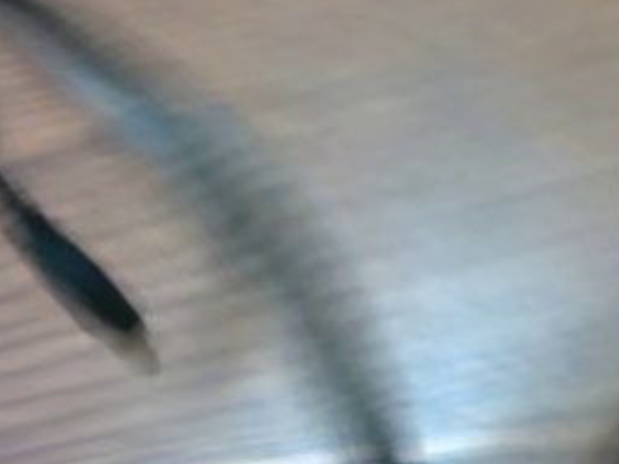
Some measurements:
depth of the surface at (117,363)
Give it in millimeters.
Answer:
258 mm.
Which one is closer up, the surface at (219,78) or the surface at (367,392)?
Answer:
The surface at (367,392).
How far does the surface at (117,363) sit from the surface at (554,397) in millimeters?
Answer:
135 mm.
Of the surface at (554,397) and the surface at (362,100), which lies nearer to the camera?
Answer:
The surface at (554,397).
The surface at (173,234) is how far from the camera in millimeters?
Answer:
267 mm.
Depth of the surface at (413,149) from the viewer in millimeters?
Answer:
257 mm.
How distant is the surface at (367,392) from the surface at (173,234) in millimeters?
Answer:
82 mm.
